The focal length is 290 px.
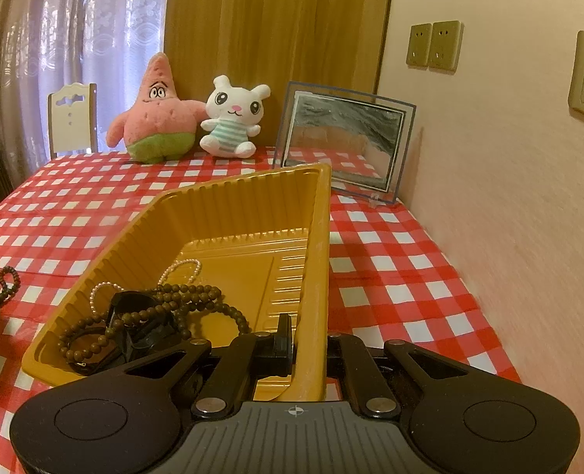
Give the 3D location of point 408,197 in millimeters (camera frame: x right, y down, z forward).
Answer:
(204, -72, 480)

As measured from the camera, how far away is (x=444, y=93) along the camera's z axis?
0.355m

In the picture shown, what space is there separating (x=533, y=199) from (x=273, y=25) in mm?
582

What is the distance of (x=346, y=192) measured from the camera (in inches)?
18.66

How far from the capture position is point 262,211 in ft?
0.935

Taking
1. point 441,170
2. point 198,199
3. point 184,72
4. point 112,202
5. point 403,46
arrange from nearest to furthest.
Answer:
point 198,199 → point 441,170 → point 112,202 → point 403,46 → point 184,72

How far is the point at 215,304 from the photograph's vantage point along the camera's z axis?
20.3 centimetres

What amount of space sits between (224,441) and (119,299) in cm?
14.6

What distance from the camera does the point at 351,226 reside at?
0.401m

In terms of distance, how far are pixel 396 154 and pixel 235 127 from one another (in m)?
0.312

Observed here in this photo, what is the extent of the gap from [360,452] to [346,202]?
1.431ft

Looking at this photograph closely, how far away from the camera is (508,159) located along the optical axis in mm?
244

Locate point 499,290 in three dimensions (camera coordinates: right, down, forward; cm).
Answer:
(22.7, 5.6, 25.4)

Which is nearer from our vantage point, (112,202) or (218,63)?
(112,202)

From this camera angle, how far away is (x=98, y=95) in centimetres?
116.7

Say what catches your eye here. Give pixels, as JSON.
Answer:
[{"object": "brown bead string", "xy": [172, 306]}, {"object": "pearl strand", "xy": [180, 267]}, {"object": "yellow tray", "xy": [316, 255]}]

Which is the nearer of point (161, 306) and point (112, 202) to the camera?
point (161, 306)

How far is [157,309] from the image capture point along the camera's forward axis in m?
0.160
